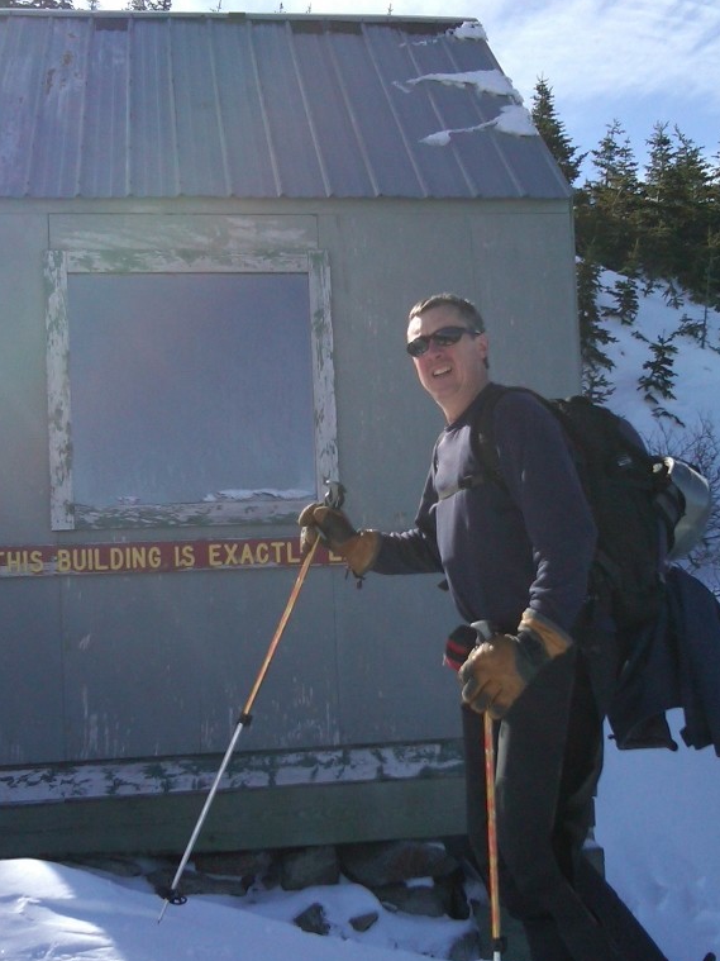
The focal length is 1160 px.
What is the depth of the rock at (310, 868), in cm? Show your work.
Endpoints: (280, 875), (340, 864)
Actual size ≈ 29.2 cm
Size in the image = sqrt((340 - 280)^2 + (875 - 864)^2) = 61 px
Depth = focal length * actual size / size in the image = 1160 * 29.2 / 61 = 555.3 cm
